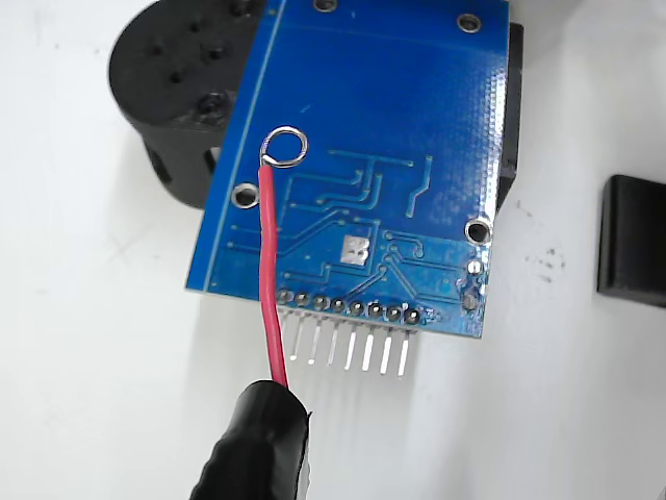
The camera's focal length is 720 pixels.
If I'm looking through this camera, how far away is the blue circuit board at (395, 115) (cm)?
23.7 centimeters.
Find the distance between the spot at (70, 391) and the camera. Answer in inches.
11.1 inches.
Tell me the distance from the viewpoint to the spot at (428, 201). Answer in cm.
22.6 centimeters.
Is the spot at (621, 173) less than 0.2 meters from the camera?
No.
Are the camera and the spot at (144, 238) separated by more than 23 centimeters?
Yes.
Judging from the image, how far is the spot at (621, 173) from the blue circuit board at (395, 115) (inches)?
5.4 inches.
